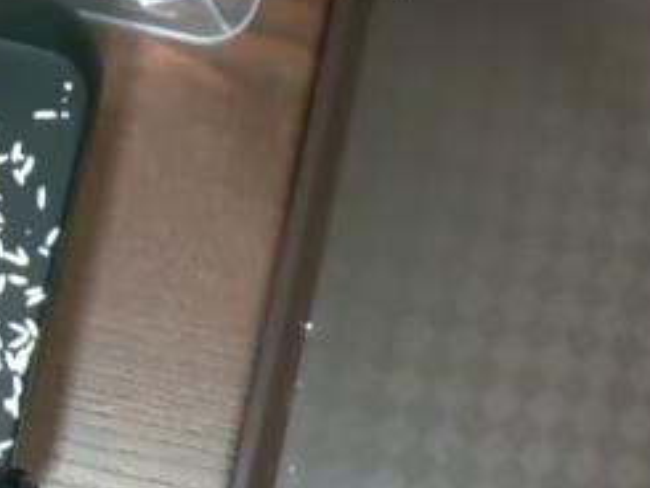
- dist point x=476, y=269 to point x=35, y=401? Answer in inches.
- Roughly 6.1 inches.
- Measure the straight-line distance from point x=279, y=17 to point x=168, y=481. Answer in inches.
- About 6.4 inches.
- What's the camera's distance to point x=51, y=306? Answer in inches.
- The camera is 11.5 inches from point x=51, y=306.
